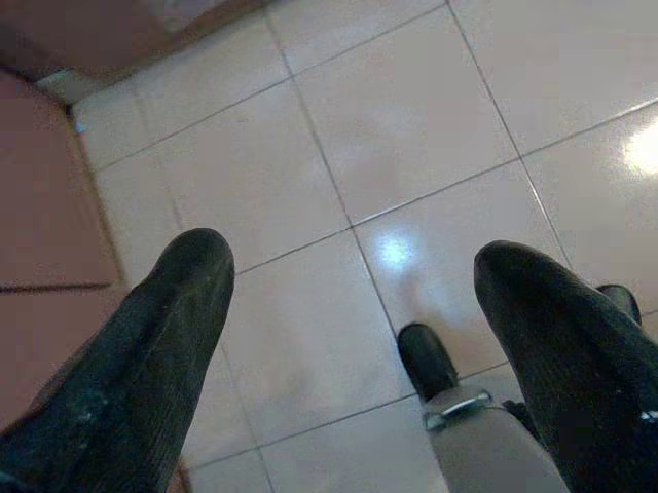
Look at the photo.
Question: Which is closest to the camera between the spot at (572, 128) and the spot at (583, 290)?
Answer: The spot at (583, 290)

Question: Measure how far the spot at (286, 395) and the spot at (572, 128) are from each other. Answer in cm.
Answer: ~63.1 cm

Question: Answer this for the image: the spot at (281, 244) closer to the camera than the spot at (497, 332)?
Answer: No

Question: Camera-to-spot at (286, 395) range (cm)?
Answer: ~70.9 cm

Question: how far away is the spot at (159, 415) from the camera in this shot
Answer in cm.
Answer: ~6.6 cm

